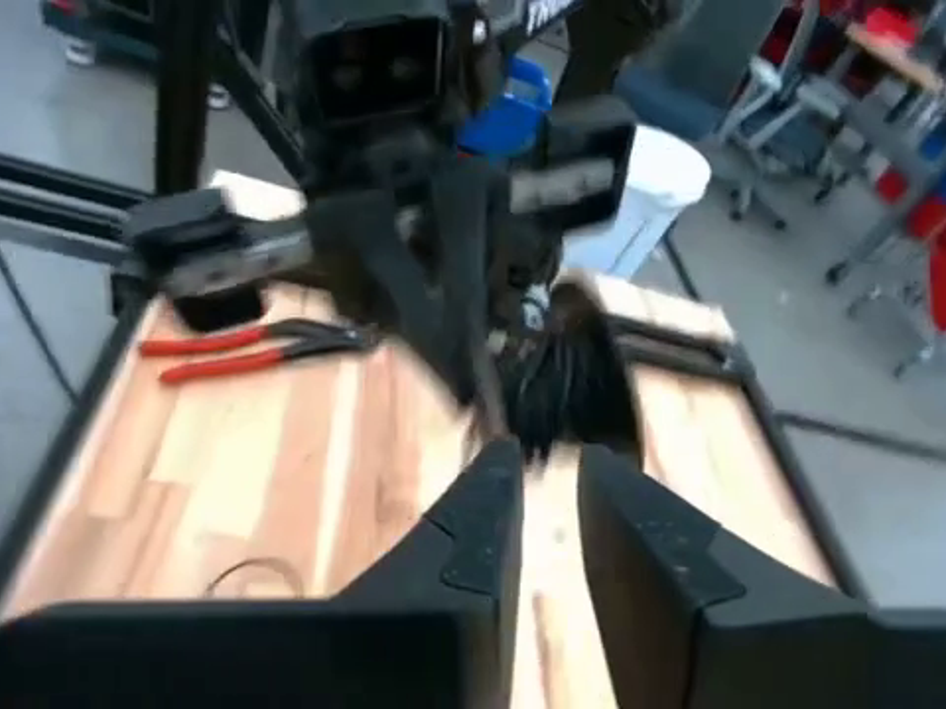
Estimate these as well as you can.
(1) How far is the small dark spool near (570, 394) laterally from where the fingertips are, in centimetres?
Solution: 1 cm to the right, approximately.
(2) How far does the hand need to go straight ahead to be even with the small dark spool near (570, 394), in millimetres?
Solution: Approx. 61 mm.
